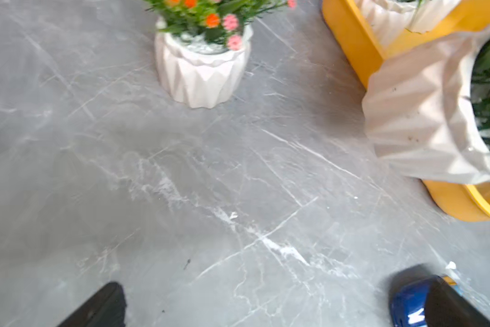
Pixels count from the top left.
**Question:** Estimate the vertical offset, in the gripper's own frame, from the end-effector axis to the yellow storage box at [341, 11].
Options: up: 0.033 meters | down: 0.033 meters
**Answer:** up: 0.033 meters

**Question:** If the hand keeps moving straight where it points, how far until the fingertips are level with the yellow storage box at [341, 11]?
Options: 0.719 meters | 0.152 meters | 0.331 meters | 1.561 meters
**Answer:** 0.331 meters

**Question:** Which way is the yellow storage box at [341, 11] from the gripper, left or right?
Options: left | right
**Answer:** right

